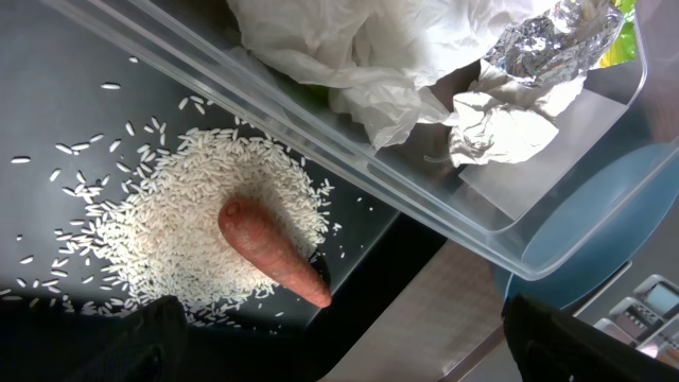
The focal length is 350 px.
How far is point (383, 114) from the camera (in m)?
0.160
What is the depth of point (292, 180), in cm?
20.9
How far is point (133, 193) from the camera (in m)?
0.176
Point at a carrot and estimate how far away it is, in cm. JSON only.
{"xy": [253, 233], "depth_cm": 18.1}
